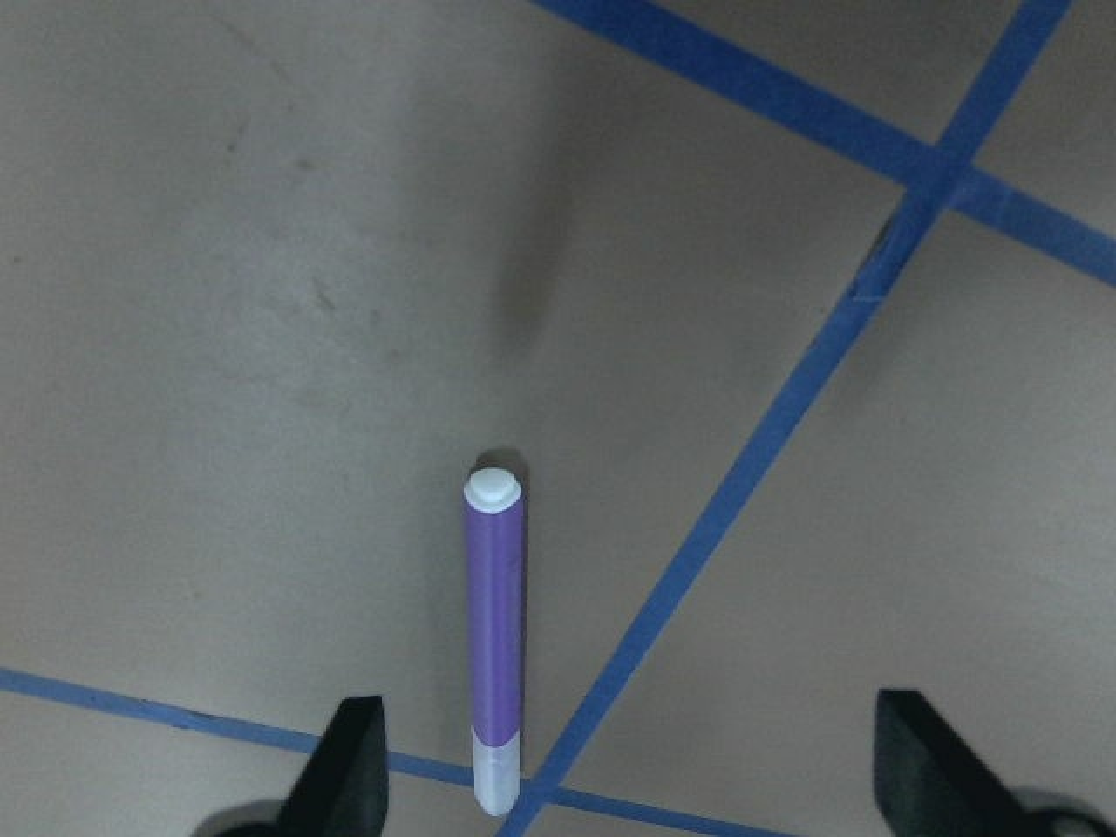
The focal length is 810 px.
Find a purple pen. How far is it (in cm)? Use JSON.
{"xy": [494, 496], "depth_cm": 21.1}
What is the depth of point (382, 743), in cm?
14.4
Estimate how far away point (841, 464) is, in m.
0.227
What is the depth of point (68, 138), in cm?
16.9
